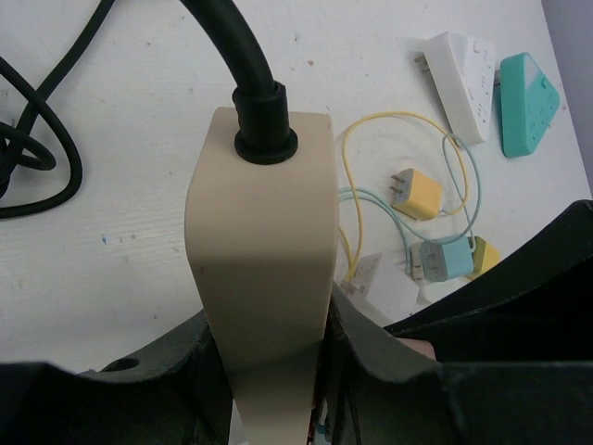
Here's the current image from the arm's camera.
<question>So how far away from us is the yellow charger at (419, 194) in this picture, in millimetres?</question>
<answer>Depth: 365 mm.</answer>
<question>Width across the yellow charger at (419, 194), please. Answer in millimetres.</question>
<answer>That'd be about 51 mm.</answer>
<question>distance the yellow charger at (419, 194) and the white power strip at (461, 60)
Answer in millimetres.</question>
<answer>That's roughly 172 mm.</answer>
